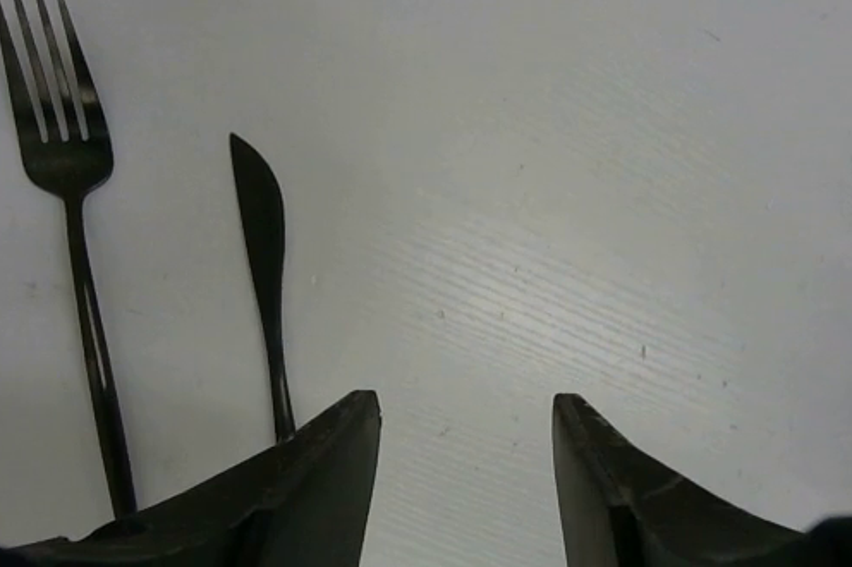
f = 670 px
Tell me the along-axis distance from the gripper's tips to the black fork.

10.7 cm

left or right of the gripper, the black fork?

left

